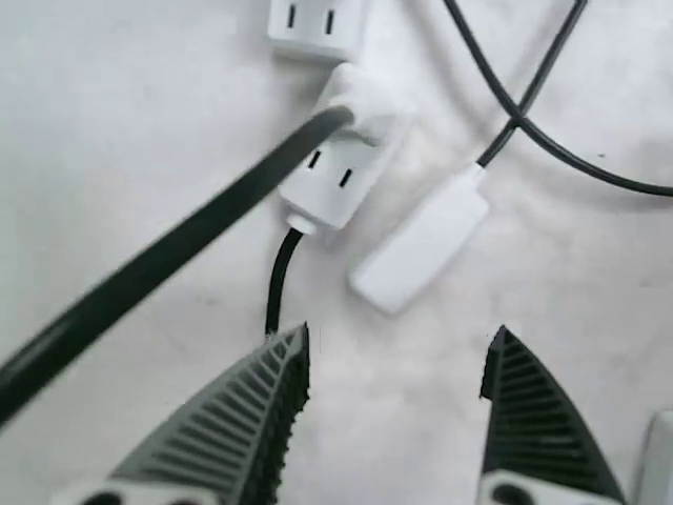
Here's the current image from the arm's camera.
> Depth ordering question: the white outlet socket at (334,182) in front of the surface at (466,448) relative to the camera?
Yes
